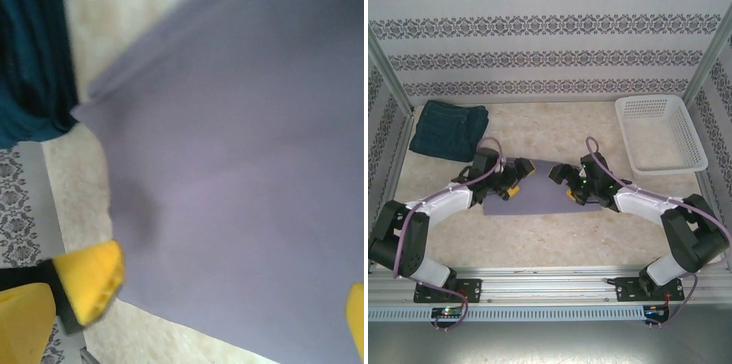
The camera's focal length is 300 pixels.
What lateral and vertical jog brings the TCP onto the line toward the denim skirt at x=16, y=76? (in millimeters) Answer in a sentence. Getting the TCP in line with the denim skirt at x=16, y=76 takes 223 millimetres to the left and 35 millimetres up.
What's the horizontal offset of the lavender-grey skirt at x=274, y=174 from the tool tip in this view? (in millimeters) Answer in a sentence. Compared with the fingertips, the lavender-grey skirt at x=274, y=174 sits off to the side by 43 millimetres to the right.
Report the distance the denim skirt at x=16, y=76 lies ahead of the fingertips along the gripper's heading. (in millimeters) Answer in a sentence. Ignoring sideways offset, the denim skirt at x=16, y=76 is ahead of the fingertips along the gripper's pointing direction by 317 millimetres.
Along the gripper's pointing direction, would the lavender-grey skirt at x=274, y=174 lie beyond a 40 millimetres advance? yes
